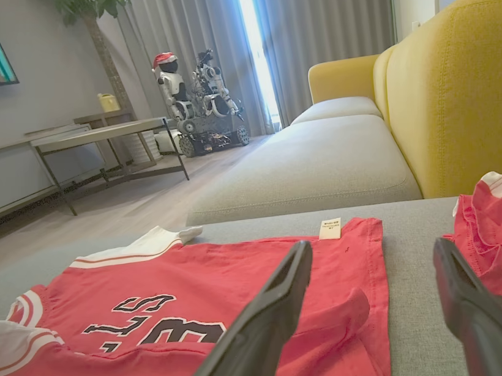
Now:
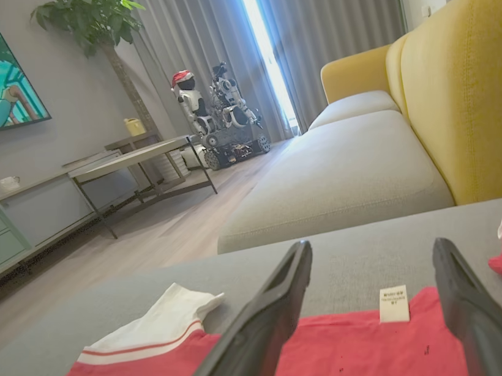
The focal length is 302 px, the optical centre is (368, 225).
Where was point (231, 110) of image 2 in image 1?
[212, 99]
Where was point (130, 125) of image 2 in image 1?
[104, 101]
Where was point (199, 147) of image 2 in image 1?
[175, 132]
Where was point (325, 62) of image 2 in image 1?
[314, 62]
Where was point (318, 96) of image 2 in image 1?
[303, 95]
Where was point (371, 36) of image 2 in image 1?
[361, 42]
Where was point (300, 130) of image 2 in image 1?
[282, 126]
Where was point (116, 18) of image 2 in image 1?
out of view
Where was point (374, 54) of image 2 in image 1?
[362, 61]
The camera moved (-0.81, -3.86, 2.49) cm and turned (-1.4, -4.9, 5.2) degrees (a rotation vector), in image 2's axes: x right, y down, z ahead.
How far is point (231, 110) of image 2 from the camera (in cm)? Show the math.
Same point in image 1: (212, 99)
Lens distortion: small
Corrected for the turn = (212, 99) rotated by (1.4, 4.9, -5.2) degrees = (231, 109)
Shift in y = 109 - 110 = -1 px, too small to triangulate
Depth ≈ 322.1 cm
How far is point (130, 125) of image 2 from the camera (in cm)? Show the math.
Same point in image 1: (104, 101)
Lens distortion: too large to triangulate
Depth ≈ 267.3 cm
